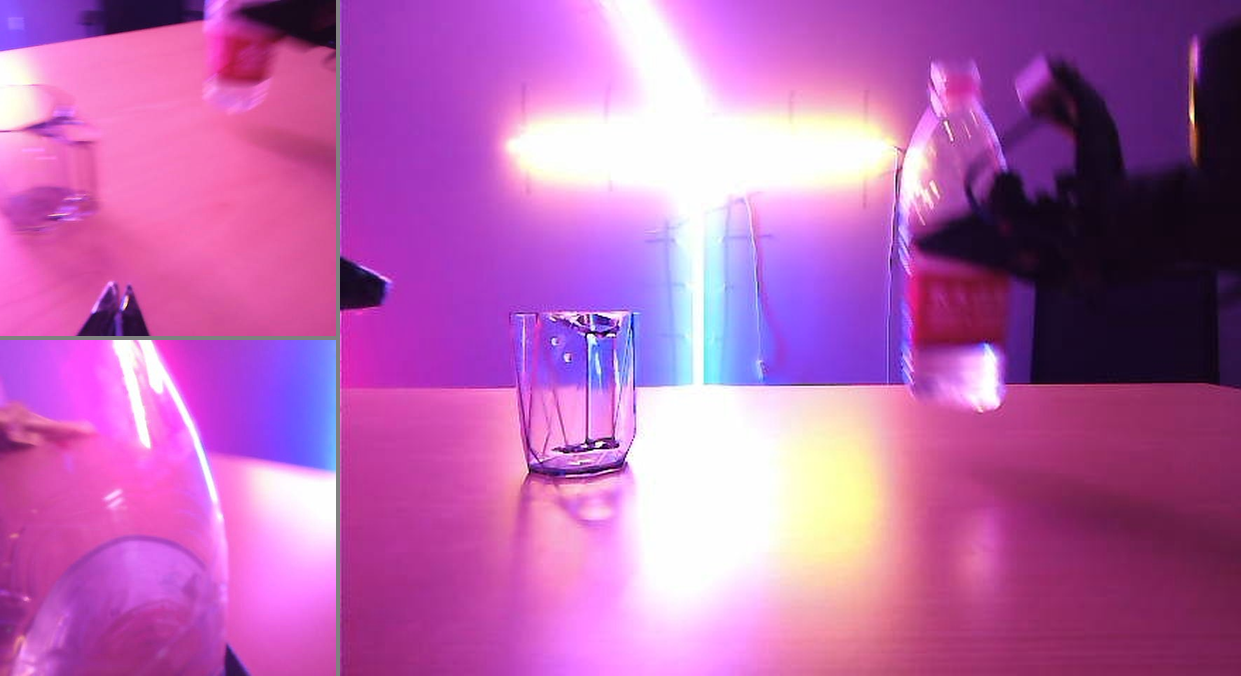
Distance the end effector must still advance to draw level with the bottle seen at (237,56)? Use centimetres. Roughly 30.3 centimetres ahead of the tips.
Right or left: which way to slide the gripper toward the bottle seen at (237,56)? For the bottle seen at (237,56), it's right.
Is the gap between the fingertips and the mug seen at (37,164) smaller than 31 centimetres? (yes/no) yes
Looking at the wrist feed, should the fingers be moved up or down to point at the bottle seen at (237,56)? Go up to aim at the bottle seen at (237,56).
